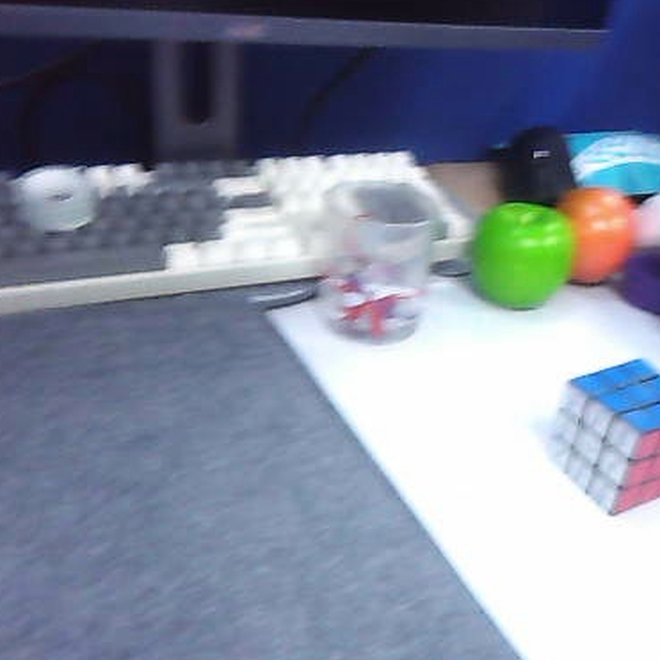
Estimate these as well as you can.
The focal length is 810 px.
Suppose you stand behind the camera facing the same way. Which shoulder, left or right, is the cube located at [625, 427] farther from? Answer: Left
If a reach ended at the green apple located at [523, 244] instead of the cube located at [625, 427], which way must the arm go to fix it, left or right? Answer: Right
